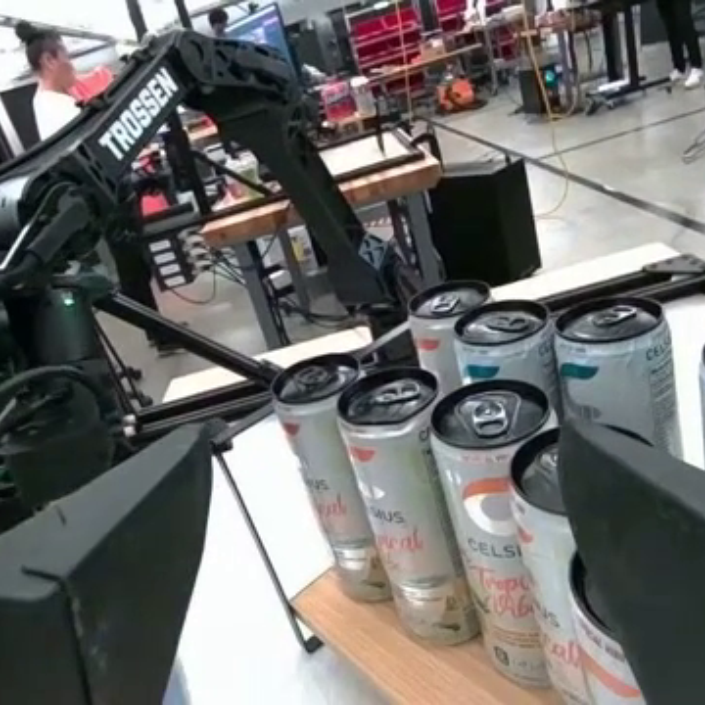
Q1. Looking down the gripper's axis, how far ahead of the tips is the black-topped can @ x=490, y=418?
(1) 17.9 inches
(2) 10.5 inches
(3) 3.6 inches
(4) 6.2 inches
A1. (4)

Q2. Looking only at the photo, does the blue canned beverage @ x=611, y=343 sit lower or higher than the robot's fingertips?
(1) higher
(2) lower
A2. (1)

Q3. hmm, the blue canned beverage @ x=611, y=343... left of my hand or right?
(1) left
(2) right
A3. (2)

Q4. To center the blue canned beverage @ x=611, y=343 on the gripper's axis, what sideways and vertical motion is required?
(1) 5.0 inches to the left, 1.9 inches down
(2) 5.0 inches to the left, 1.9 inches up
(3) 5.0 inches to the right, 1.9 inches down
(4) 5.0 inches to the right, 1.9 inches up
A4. (3)

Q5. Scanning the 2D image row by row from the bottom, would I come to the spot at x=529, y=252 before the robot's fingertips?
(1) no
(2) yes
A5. (1)

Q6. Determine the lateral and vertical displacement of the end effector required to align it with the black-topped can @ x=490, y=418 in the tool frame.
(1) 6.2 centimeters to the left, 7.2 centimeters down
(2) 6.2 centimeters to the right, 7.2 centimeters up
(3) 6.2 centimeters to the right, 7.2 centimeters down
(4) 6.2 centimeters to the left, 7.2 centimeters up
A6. (3)

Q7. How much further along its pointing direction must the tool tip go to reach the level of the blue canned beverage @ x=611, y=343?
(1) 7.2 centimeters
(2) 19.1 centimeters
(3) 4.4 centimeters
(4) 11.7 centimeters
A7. (2)

